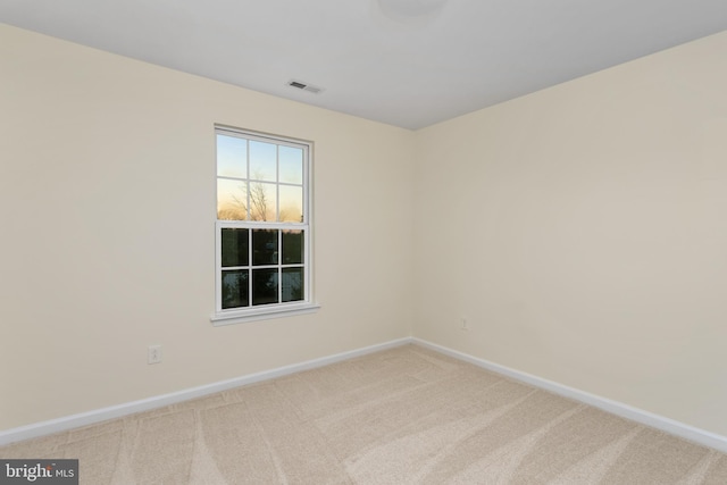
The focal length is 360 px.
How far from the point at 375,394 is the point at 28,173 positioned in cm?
280

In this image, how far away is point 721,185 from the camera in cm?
214

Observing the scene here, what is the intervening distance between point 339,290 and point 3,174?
8.50 feet

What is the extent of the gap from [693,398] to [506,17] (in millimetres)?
2620

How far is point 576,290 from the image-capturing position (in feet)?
9.18

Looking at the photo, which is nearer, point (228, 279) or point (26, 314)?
point (26, 314)

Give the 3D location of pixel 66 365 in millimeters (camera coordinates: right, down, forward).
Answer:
(-1956, 808, 2340)

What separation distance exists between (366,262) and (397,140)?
57.2 inches

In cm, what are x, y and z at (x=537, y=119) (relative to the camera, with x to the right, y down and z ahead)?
(148, -104, 302)

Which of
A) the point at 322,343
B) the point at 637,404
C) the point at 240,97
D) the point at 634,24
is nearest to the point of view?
the point at 634,24

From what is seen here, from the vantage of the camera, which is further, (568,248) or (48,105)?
(568,248)

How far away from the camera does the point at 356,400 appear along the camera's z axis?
2758 mm

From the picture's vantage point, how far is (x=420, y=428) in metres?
2.36

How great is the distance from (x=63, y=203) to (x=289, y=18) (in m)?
1.86

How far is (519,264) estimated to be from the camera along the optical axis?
3.18 metres

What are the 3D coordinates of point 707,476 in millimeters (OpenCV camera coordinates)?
(1849, 1259, 1912)

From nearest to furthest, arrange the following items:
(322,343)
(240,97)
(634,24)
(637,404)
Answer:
(634,24) < (637,404) < (240,97) < (322,343)

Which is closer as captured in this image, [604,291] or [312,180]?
[604,291]

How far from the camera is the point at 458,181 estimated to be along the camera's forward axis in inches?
146

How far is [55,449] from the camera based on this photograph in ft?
6.94

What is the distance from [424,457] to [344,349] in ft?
5.63

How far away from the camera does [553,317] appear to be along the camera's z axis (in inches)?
116

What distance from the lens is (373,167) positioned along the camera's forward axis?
3.86 metres
